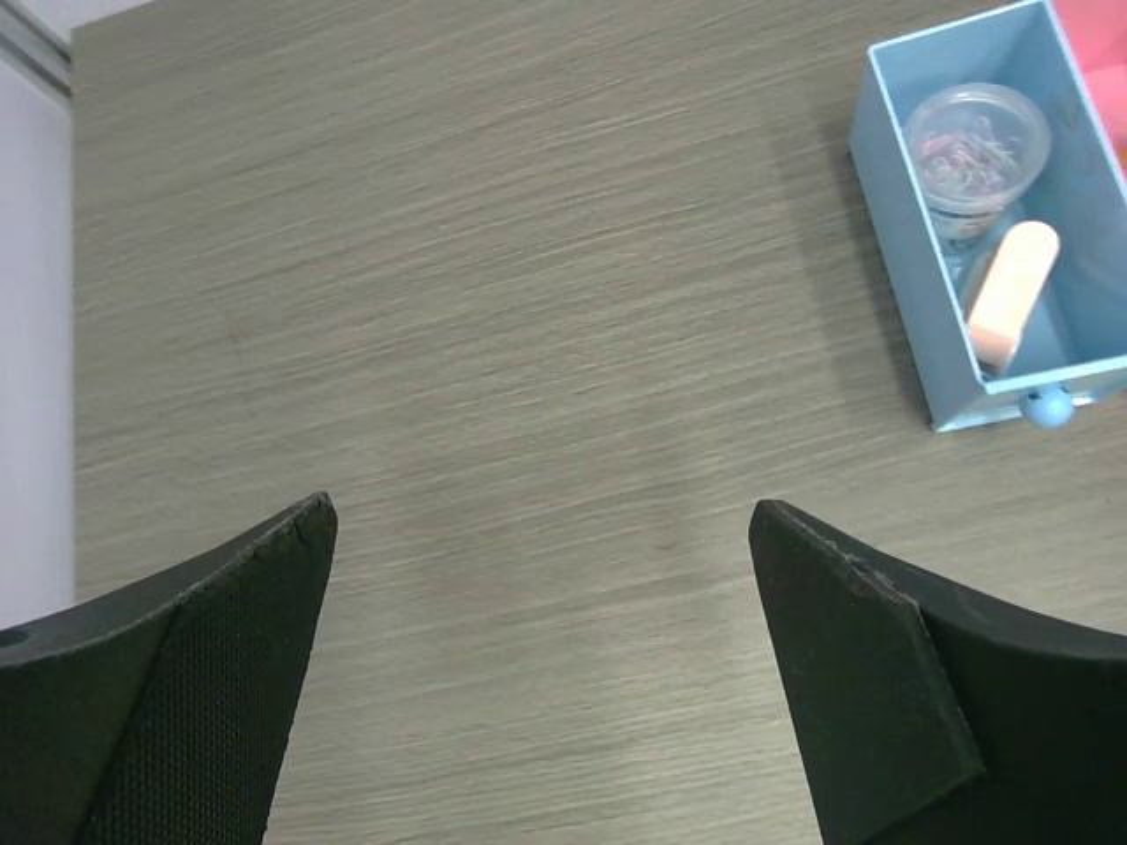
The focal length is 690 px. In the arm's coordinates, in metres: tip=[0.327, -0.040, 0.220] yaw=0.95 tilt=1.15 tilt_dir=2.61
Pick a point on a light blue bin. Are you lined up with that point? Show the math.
Light blue bin: at (1078, 338)
Going straight down, the gripper lands at: (635, 570)
Gap right in the picture ≈ 0.210 m
Gap up in the picture ≈ 0.100 m
Picture right, in the arm's axes = (cos(yaw), sin(yaw)) = (cos(0.95), sin(0.95)) = (0.582, 0.813)
Picture up, in the arm's axes = (-sin(yaw), cos(yaw)) = (-0.813, 0.582)
Move = gap right · picture right + gap up · picture up = 0.210 · (0.582, 0.813) + 0.100 · (-0.813, 0.582) = (0.041, 0.229) m
Target = tip + move = (0.327, -0.040) + (0.041, 0.229) = (0.368, 0.189) m
Distance to move = √(0.041² + 0.229²) = 0.233 m
Lined up (within 0.02 m)? 0.233 ≥ 0.02, so no
